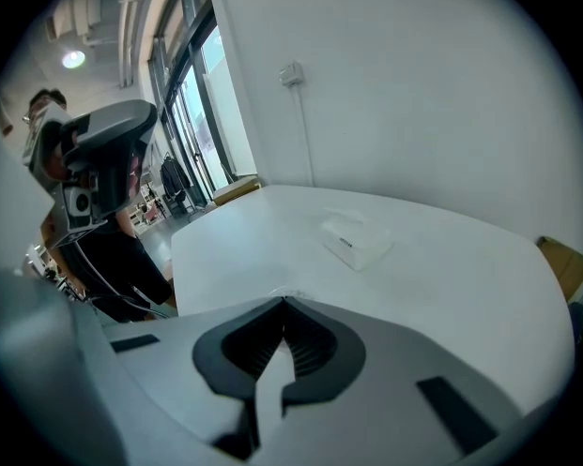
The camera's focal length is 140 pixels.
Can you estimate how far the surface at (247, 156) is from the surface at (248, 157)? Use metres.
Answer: 0.014 metres
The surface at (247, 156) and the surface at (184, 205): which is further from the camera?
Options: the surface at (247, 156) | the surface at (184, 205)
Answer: the surface at (184, 205)
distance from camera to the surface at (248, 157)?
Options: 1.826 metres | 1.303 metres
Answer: 1.303 metres
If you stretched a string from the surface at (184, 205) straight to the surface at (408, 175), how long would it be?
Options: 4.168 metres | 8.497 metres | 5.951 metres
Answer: 4.168 metres
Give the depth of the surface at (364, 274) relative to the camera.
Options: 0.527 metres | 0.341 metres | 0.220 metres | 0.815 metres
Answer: 0.220 metres
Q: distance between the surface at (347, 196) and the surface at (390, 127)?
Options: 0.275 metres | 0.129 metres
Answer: 0.275 metres
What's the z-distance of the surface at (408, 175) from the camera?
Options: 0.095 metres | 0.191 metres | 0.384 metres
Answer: 0.384 metres
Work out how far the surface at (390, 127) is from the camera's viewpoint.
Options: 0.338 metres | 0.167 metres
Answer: 0.338 metres
